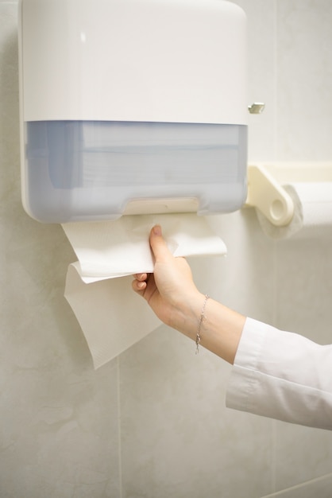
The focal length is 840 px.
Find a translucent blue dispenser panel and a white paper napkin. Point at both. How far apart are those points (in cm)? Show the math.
Translucent blue dispenser panel: pixel (131, 167), depth ≈ 105.7 cm
White paper napkin: pixel (125, 259), depth ≈ 110.0 cm
Offset across the image ≈ 11.7 cm
Depth offset = 110.0 − 105.7 = 4.3 cm
Total distance = √(offset across the image² + depth offset²) = √(11.7² + 4.3²) = 12.5 cm
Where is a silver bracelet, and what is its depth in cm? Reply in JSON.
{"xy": [200, 324], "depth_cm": 111.4}
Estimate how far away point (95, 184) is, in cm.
104.0
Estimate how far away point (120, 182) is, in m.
1.054
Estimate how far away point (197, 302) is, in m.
1.111
